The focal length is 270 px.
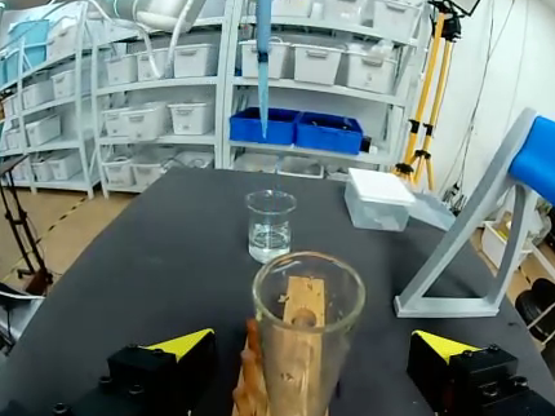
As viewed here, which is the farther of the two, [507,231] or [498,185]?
[507,231]

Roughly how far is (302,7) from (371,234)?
60.95 inches

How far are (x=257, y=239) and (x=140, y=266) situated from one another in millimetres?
174

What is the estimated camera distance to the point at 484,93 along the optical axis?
5.756 feet

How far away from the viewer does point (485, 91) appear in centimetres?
174.2

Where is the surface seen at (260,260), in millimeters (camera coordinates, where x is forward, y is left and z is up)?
(369, 25, -71)

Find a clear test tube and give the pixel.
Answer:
(303, 350)

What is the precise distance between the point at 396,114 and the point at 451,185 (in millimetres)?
916

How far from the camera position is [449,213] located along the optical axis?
0.467m

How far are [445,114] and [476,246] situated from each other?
3.826 feet

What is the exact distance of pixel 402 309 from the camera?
28.2 centimetres

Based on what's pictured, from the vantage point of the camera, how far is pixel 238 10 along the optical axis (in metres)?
1.379

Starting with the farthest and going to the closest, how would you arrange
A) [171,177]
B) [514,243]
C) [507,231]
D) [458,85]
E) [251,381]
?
1. [458,85]
2. [507,231]
3. [171,177]
4. [514,243]
5. [251,381]

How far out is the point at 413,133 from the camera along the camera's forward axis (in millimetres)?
1443

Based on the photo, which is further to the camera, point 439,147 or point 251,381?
point 439,147

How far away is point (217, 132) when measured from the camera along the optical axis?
5.849ft

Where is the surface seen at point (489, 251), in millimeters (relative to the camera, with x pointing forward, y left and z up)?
(1645, -1656, -300)

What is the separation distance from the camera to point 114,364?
84mm
